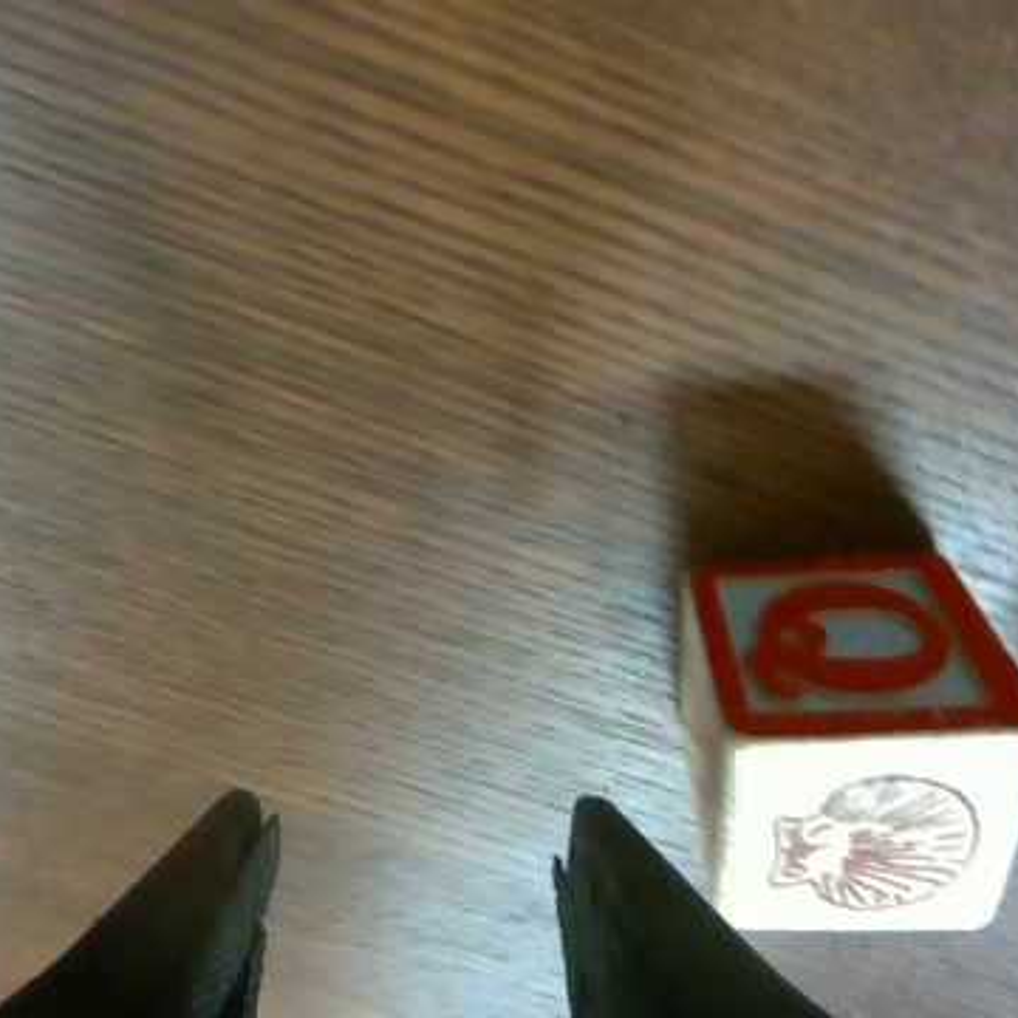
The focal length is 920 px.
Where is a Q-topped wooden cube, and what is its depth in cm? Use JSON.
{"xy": [844, 739], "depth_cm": 8.9}
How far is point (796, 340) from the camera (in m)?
0.097
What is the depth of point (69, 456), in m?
0.115
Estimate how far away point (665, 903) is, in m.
0.069
